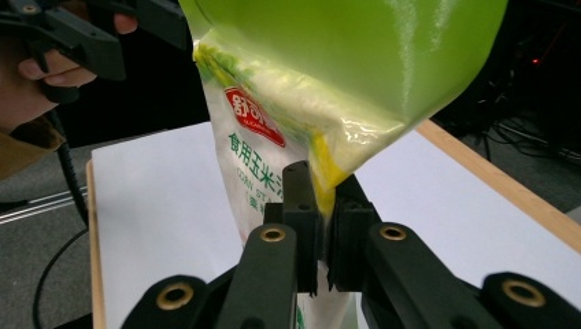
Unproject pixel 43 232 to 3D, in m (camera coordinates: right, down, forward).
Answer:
(-0.955, 0.264, 1.144)

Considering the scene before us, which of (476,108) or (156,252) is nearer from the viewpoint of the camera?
(156,252)

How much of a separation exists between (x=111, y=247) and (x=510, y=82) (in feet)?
6.534

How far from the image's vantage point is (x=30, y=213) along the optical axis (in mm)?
1199

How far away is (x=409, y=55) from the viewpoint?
0.226 ft

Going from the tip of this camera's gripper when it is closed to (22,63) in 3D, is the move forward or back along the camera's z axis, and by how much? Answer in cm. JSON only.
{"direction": "forward", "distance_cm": 8.8}

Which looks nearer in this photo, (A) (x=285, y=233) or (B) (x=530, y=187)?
(A) (x=285, y=233)

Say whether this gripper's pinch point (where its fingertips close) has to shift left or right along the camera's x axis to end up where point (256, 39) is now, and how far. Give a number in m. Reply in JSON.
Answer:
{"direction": "left", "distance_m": 0.020}

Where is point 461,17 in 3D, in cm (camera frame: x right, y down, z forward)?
(3.7, -3.2, 6.5)

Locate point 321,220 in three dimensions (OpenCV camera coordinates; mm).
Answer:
(9, 16, 84)

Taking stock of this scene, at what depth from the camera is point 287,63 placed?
0.095 metres

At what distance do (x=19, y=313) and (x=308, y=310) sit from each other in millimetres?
1275

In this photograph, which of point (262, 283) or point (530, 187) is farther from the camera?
point (530, 187)

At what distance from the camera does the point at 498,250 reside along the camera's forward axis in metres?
0.357

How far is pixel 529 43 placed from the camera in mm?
1511

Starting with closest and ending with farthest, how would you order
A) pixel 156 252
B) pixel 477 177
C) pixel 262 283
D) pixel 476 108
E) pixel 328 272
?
pixel 262 283
pixel 328 272
pixel 156 252
pixel 477 177
pixel 476 108

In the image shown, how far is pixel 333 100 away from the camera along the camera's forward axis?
3.22 inches

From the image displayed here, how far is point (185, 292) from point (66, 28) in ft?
0.541

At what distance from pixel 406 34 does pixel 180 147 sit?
44.3 centimetres

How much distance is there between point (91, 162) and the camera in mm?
435

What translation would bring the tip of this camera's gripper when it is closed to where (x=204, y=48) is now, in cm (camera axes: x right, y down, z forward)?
(-4.3, -5.3, 0.6)

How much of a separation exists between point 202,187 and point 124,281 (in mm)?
145

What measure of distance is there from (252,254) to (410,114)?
4.9 cm

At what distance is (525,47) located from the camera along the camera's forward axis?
4.982 feet

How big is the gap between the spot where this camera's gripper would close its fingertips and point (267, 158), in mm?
25

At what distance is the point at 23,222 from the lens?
116.8 cm

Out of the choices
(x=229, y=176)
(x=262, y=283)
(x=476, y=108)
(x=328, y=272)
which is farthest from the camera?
(x=476, y=108)
